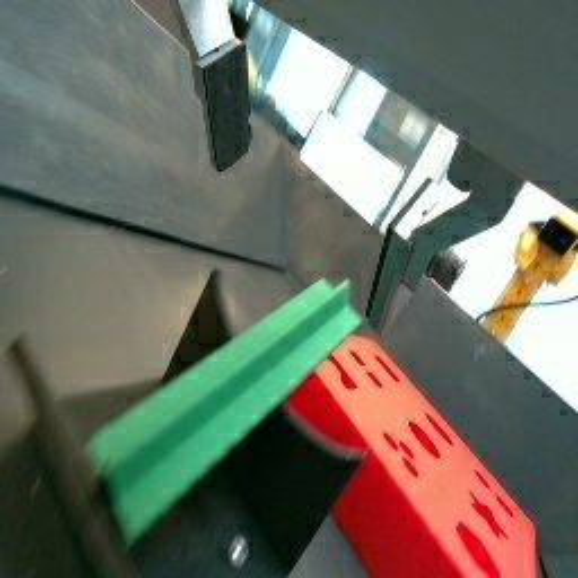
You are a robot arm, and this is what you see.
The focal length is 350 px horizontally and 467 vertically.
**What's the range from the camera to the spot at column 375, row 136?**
Looks like 201.3 cm.

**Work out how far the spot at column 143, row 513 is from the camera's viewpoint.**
Around 12.4 cm.

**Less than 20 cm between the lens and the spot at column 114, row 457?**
yes

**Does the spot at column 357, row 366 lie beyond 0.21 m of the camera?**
yes

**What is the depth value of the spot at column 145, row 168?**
I'd estimate 39.2 cm.

